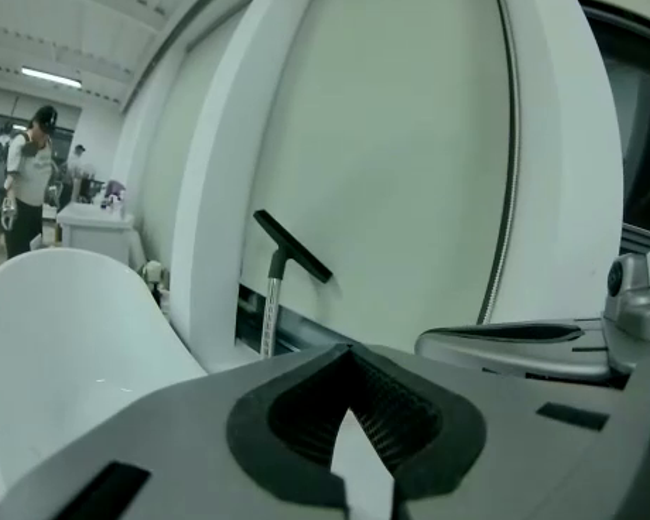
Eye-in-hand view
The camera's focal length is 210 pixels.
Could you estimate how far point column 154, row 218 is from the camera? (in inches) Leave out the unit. 55.0
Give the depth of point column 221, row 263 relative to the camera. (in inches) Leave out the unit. 29.0
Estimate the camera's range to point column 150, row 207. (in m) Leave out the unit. 1.471
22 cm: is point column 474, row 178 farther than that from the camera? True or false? True.
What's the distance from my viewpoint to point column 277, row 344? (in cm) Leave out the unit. 89.5
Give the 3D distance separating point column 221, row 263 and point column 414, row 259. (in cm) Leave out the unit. 64.0
